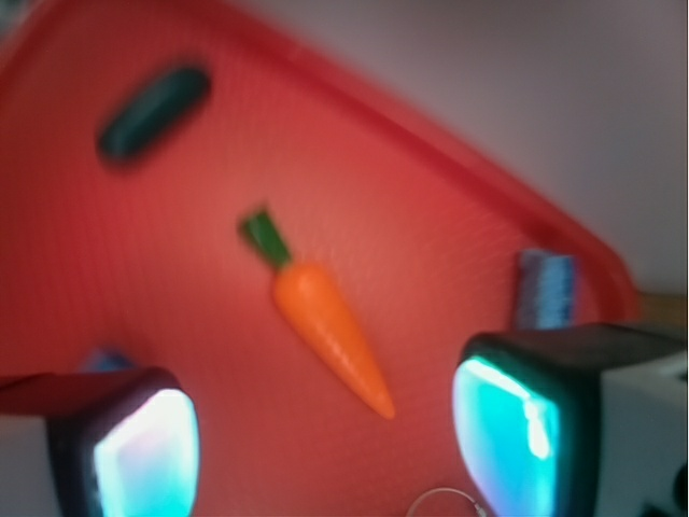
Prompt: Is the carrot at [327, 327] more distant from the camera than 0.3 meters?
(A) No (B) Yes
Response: A

